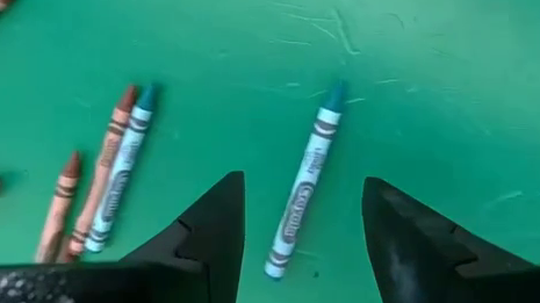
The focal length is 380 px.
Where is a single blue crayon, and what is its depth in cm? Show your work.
Pixel: (304, 180)
Endpoints: (273, 278), (341, 80)
Size in the image = √((341 − 273)² + (278 − 80)²) = 209 px
Actual size ≈ 8.9 cm
Distance from the camera = focal length × actual size / size in the image = 380 × 8.9 / 209 = 16.2 cm
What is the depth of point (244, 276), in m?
0.170
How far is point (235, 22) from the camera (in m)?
0.158
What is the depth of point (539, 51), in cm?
13.0
